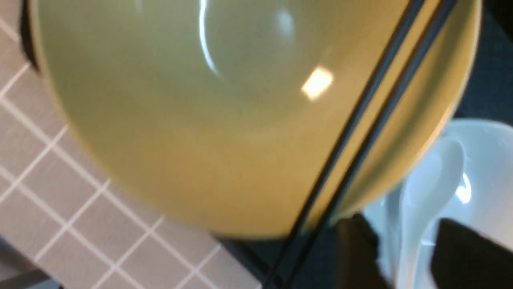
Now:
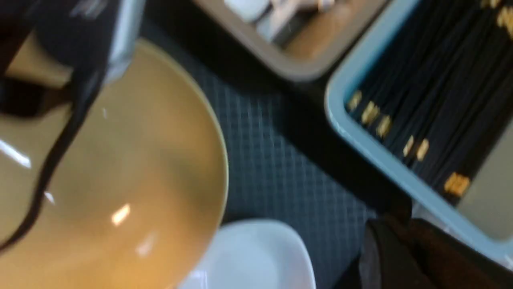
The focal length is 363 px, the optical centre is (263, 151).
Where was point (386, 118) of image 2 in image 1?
out of view
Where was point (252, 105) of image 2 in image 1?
out of view
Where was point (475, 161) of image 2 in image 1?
out of view
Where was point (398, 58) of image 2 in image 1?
out of view
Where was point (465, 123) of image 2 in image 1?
out of view
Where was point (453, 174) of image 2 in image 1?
out of view
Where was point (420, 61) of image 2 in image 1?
out of view
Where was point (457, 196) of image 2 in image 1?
out of view
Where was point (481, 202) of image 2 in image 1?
out of view
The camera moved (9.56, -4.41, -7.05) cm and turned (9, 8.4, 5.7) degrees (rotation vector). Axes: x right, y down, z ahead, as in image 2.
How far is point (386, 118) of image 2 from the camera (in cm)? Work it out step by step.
In image 1: out of view, so can't triangulate
Depth ≈ 39.6 cm
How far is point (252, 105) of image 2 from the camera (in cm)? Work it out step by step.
In image 1: out of view, so can't triangulate
Depth ≈ 35.7 cm
